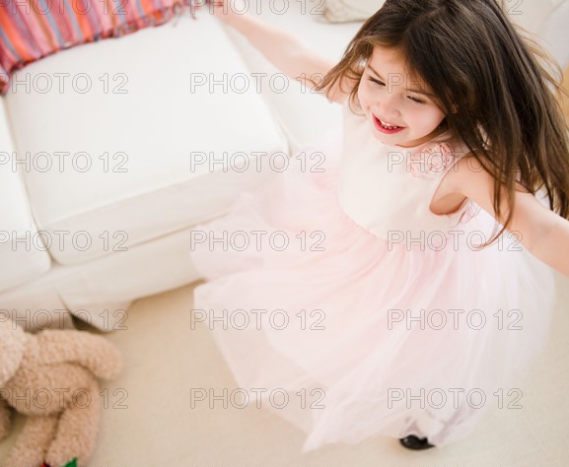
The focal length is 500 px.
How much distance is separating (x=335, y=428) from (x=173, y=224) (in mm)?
568

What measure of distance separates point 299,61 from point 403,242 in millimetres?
424

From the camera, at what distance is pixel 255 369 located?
3.32 ft

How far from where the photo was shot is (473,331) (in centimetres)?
89

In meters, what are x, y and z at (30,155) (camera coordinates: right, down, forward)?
(-0.58, -0.18, 1.14)

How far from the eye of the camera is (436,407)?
39.8 inches

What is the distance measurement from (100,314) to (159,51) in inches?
27.0

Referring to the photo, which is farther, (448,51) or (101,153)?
(101,153)

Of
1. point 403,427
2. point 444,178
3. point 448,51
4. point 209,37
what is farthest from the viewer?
point 209,37

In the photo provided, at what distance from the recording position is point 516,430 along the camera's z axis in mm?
1157

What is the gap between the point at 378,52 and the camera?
658 mm

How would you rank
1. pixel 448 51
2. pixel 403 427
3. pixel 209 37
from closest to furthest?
pixel 448 51, pixel 403 427, pixel 209 37

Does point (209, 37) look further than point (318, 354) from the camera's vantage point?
Yes

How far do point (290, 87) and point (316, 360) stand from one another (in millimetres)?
694

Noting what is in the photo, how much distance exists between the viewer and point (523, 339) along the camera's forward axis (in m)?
0.94

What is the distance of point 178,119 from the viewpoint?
114cm

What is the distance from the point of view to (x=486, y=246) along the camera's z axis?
2.85 ft

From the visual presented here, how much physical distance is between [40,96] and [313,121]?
0.67m

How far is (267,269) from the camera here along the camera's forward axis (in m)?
1.01

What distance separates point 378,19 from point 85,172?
72cm

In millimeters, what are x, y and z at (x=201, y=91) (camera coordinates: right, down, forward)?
(-195, -336, 1183)

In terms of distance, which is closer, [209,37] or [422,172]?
[422,172]

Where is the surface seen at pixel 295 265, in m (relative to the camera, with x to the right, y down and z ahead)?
(0.02, 0.06, 0.99)
